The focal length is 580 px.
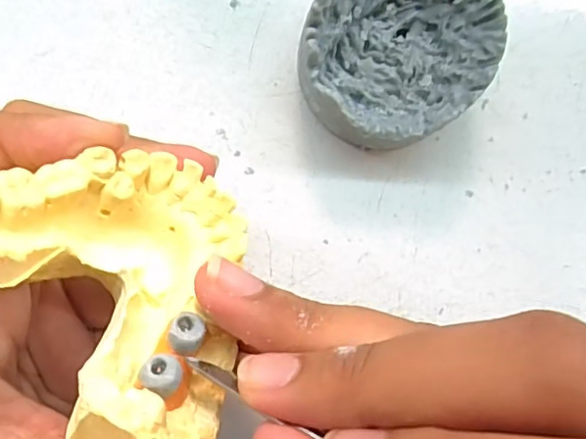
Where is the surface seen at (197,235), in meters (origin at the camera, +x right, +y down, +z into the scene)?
(-0.021, 0.004, 0.126)

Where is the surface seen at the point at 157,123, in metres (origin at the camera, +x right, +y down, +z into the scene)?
(-0.042, -0.029, 0.175)

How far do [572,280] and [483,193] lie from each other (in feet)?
0.128

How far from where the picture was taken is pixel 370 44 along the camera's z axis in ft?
0.554

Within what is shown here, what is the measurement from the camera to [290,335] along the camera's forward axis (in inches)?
4.11

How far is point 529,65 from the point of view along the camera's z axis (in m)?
0.182

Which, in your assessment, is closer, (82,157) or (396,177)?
(82,157)

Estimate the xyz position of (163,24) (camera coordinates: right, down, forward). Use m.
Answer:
(-0.040, -0.059, 0.175)

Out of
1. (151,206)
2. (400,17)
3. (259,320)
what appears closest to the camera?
(259,320)

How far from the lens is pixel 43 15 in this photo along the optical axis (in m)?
0.172

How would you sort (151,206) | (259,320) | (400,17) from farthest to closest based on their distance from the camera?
1. (400,17)
2. (151,206)
3. (259,320)

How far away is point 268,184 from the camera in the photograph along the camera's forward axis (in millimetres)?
178

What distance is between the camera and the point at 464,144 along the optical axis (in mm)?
182

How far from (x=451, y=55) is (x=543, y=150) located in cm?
4.5

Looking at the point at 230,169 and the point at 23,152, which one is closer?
the point at 23,152

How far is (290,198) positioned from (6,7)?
10.4 centimetres

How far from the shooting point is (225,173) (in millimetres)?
178

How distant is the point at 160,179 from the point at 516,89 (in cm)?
11.6

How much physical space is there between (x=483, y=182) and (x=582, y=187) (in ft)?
0.099

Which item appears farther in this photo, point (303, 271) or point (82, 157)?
point (303, 271)

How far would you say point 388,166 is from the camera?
18.0 centimetres

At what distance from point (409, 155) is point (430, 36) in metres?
0.035

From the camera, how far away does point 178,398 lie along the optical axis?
0.359 feet
